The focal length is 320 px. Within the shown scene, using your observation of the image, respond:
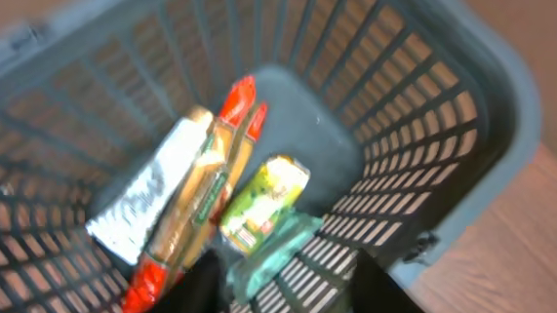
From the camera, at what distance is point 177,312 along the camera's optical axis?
61 mm

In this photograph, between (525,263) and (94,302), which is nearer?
(94,302)

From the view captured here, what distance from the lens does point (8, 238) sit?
11.08 inches

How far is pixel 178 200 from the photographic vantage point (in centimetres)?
39.0

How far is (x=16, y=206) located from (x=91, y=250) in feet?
0.35

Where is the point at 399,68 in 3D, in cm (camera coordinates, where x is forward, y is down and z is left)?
(31.5, -8.8, -12.1)

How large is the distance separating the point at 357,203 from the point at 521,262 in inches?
13.51

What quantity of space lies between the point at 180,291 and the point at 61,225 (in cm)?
37.4

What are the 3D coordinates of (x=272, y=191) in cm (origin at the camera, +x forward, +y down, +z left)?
(41.2, 4.5, 0.8)

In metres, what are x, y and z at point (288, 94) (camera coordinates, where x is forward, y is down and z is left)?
(0.494, -0.097, -0.015)

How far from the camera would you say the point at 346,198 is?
0.42 m

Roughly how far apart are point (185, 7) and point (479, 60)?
0.805 ft

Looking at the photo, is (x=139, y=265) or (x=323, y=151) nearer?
(x=139, y=265)

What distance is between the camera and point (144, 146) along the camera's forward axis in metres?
0.42

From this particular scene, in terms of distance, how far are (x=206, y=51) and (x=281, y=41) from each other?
0.389 feet

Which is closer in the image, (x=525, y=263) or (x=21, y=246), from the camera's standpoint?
(x=21, y=246)

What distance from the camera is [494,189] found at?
21.7cm

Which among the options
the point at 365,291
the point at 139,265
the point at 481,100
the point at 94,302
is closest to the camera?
the point at 365,291

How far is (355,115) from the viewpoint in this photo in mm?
428

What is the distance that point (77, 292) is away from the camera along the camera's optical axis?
0.31 metres

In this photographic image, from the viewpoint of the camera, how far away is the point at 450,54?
257 mm

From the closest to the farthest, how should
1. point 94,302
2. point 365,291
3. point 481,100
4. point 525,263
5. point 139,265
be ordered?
point 365,291 → point 481,100 → point 94,302 → point 139,265 → point 525,263

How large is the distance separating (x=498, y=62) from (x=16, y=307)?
41.4 cm
